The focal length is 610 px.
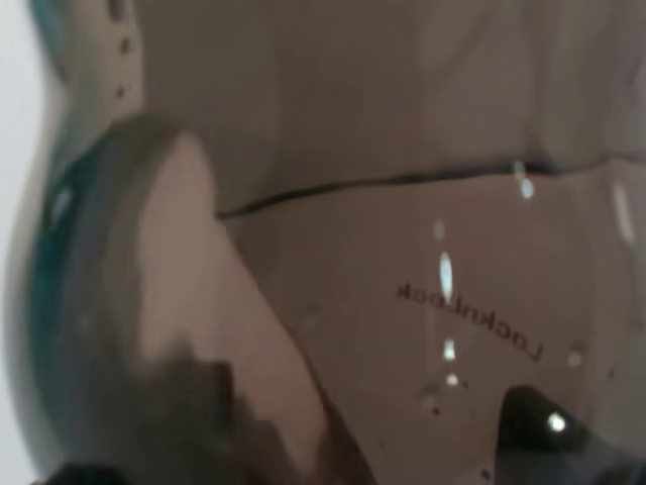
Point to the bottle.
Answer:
[405,254]

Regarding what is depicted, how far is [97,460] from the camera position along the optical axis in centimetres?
9.0
